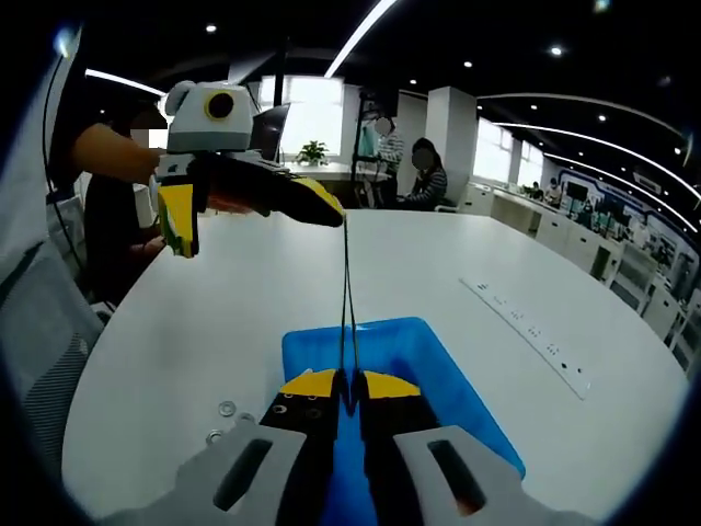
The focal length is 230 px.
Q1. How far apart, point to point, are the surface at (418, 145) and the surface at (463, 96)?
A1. ~9.0 feet

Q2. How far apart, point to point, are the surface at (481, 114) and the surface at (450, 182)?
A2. ~12.2 feet

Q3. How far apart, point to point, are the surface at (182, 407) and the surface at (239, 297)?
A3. ~0.6 feet

